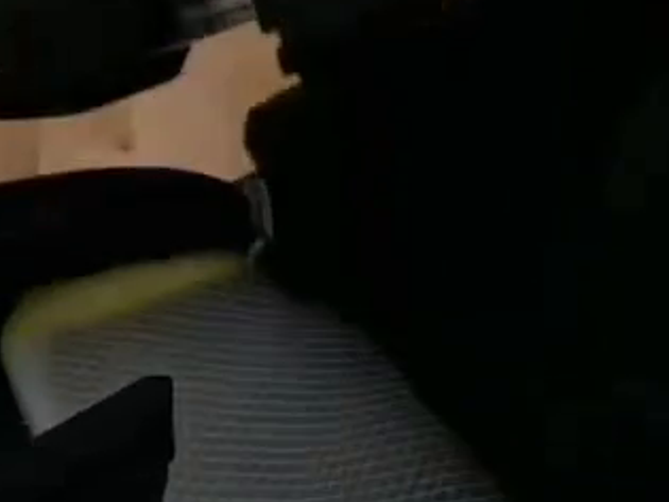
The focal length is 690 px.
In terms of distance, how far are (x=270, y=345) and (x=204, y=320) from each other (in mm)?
24

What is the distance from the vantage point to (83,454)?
7.5 cm

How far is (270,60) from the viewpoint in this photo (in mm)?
365

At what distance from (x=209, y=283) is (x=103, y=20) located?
0.361 feet

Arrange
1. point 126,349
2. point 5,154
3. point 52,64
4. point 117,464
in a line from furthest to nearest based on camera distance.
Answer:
point 5,154 > point 126,349 > point 52,64 > point 117,464

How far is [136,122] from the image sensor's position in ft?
1.084

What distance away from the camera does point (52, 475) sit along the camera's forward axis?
0.069m

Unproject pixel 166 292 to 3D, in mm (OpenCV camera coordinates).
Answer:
(-56, 14, 230)

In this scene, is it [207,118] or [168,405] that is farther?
[207,118]

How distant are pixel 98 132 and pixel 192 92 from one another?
5.1 cm

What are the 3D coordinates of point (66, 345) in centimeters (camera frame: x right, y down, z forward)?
(-8.4, 3.0, 21.3)

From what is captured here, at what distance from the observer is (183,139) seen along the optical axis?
324 mm

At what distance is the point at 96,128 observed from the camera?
12.86 inches

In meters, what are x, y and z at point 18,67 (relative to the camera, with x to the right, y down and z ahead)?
(-0.063, -0.036, 0.137)

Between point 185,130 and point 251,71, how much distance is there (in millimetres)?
54

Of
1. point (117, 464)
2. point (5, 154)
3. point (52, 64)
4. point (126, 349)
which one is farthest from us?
point (5, 154)

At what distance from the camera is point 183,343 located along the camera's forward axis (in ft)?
0.716

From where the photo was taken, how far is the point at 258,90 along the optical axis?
0.349 m

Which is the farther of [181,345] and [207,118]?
[207,118]

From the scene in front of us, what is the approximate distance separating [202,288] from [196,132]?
0.120 meters

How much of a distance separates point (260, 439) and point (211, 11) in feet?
0.385

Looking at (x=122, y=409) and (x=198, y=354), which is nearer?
(x=122, y=409)

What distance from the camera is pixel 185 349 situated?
0.217 m
